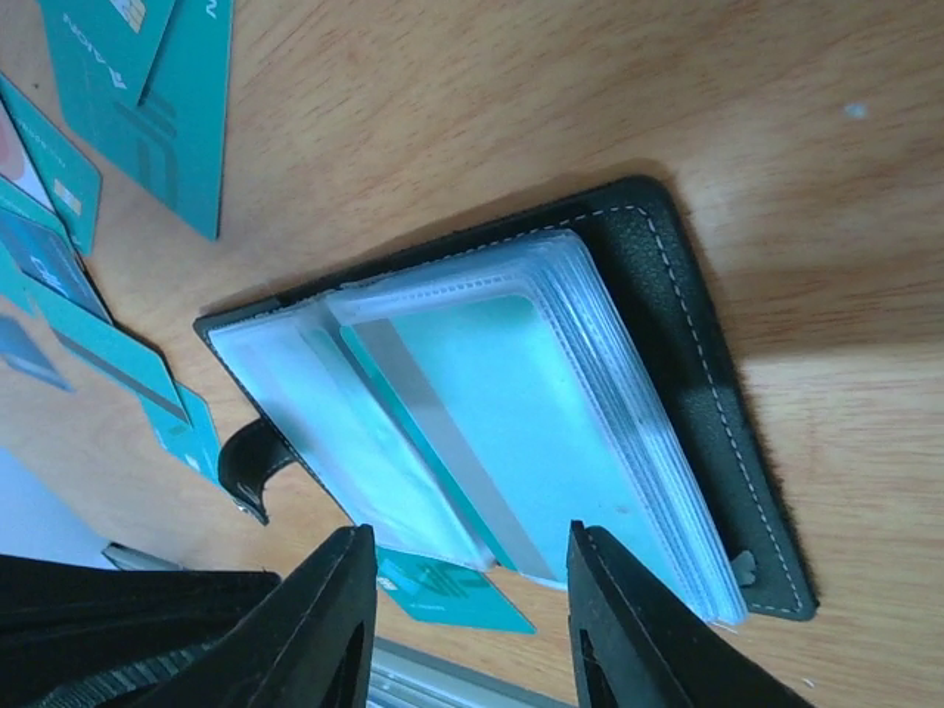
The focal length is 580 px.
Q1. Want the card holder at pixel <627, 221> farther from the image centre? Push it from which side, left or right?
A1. left

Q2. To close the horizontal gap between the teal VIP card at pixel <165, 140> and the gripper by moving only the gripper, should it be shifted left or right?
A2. left

